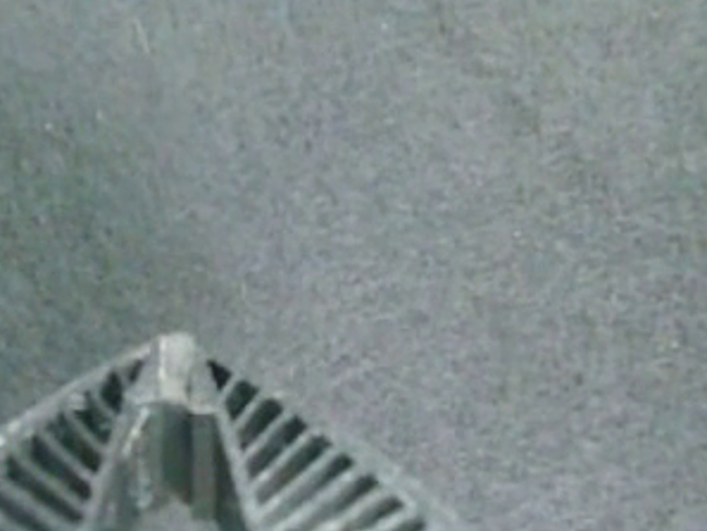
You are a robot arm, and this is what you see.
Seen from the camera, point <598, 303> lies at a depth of 15.7 cm.
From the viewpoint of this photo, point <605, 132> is 16.1 cm away.
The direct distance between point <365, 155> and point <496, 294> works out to 2.7 cm.
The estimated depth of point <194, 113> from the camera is 15.3 cm.
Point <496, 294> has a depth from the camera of 15.5 cm.
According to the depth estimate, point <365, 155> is 15.5 cm from the camera.
